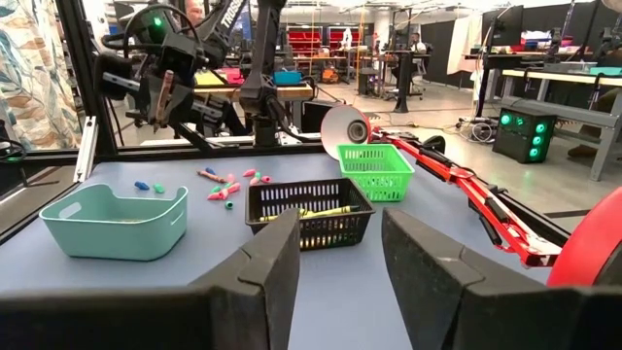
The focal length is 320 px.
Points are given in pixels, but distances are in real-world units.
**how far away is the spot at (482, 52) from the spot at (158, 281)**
Around 4088mm.

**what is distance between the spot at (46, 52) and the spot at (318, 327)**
Around 3737mm.

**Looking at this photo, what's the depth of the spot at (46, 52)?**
Around 2847mm.

